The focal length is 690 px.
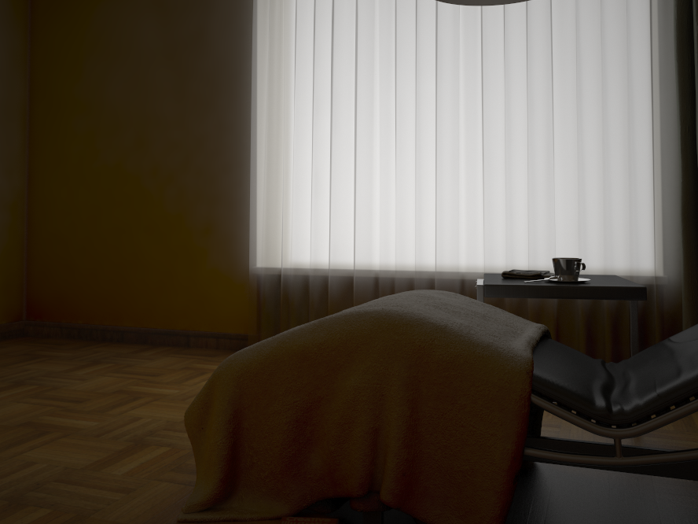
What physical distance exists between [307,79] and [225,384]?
7.52 feet

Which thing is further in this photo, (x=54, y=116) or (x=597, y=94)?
(x=54, y=116)

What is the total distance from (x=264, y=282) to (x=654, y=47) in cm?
224

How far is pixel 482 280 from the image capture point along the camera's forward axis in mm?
2776

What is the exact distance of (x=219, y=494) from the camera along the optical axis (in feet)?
5.76

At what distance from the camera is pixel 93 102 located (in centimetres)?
426

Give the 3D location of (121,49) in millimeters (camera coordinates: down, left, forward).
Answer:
(-1317, 1413, 4173)

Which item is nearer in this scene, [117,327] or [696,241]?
[696,241]

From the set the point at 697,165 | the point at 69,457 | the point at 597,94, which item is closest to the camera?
the point at 69,457

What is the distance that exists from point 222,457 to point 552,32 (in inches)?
98.4

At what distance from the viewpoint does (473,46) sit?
3366 millimetres

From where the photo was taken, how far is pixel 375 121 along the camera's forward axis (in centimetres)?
359

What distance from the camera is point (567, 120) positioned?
10.7 feet

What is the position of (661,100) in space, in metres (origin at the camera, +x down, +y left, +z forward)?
(-0.72, -1.40, 3.10)

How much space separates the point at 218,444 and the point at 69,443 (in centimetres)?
81

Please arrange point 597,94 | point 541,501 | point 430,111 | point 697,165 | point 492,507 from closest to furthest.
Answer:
1. point 492,507
2. point 541,501
3. point 697,165
4. point 597,94
5. point 430,111

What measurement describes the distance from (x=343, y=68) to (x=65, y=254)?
2.17 meters

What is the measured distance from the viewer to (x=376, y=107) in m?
3.59

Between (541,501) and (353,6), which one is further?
(353,6)

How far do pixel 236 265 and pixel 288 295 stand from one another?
42cm

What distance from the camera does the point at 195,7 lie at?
157 inches

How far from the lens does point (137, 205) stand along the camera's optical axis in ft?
13.7

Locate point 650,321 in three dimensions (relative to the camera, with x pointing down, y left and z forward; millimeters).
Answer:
(263, -1359, 3212)
